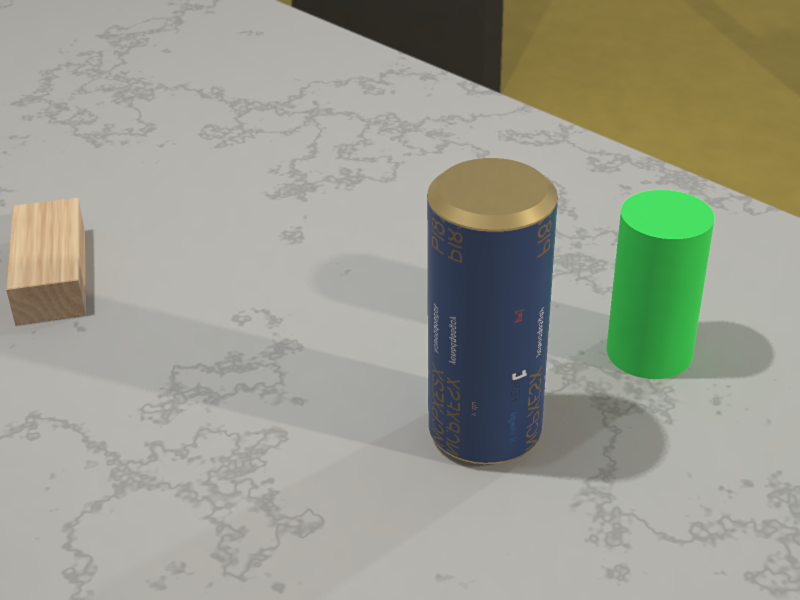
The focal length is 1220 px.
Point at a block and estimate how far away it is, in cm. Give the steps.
Location: (47, 262)
Edges: (8, 262), (84, 260)
Size in the image = √((84 − 8)² + (262 − 260)²) = 76 px
Actual size ≈ 3.9 cm
Depth = focal length × actual size ÷ size in the image = 1220 × 3.9 ÷ 76 = 62.6 cm
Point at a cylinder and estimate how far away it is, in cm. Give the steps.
Location: (658, 282)
Edges: (642, 377), (671, 190)
Size in the image = √((671 − 642)² + (377 − 190)²) = 189 px
Actual size ≈ 9.3 cm
Depth = focal length × actual size ÷ size in the image = 1220 × 9.3 ÷ 189 = 60.0 cm
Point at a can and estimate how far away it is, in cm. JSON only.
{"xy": [489, 307], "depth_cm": 49.9}
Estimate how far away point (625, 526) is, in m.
0.525
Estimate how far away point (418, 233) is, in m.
0.713
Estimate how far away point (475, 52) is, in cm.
251.0
